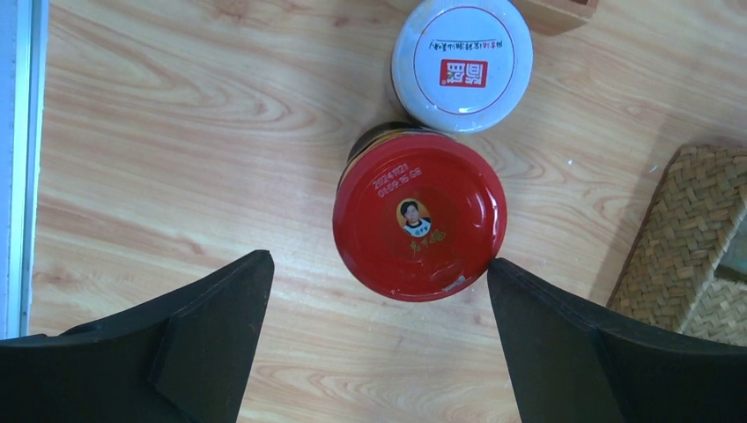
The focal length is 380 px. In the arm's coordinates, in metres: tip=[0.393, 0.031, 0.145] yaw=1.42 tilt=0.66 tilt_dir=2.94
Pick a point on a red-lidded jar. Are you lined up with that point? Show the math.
Red-lidded jar: at (420, 217)
Going straight down, the gripper lands at: (378, 262)
Gap right in the image ≈ 0.015 m
Gap up in the image ≈ 0.019 m
Image right, in the arm's axes = (cos(yaw), sin(yaw)) = (cos(1.42), sin(1.42)) = (0.150, 0.989)
Image up, in the arm's axes = (-sin(yaw), cos(yaw)) = (-0.989, 0.150)
Move = gap right * image right + gap up * image up = 0.015 * (0.150, 0.989) + 0.019 * (-0.989, 0.150) = (-0.017, 0.018) m
Target = tip + move = (0.393, 0.031) + (-0.017, 0.018) = (0.376, 0.049) m
Length of the move = sqrt((-0.017)^2 + 0.018^2) = 0.025 m
Lined up (within 0.02 m)? 0.025 >= 0.02, so no
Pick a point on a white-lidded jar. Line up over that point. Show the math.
White-lidded jar: at (461, 64)
Going straight down, the gripper lands at: (378, 262)
Gap right in the image ≈ 0.035 m
Gap up in the image ≈ 0.079 m
Image right, in the arm's axes = (cos(yaw), sin(yaw)) = (cos(1.42), sin(1.42)) = (0.150, 0.989)
Image up, in the arm's axes = (-sin(yaw), cos(yaw)) = (-0.989, 0.150)
Move = gap right * image right + gap up * image up = 0.035 * (0.150, 0.989) + 0.079 * (-0.989, 0.150) = (-0.073, 0.046) m
Target = tip + move = (0.393, 0.031) + (-0.073, 0.046) = (0.320, 0.077) m
Length of the move = sqrt((-0.073)^2 + 0.046^2) = 0.086 m
Already lined up (within 0.02 m)? 0.086 >= 0.02, so no
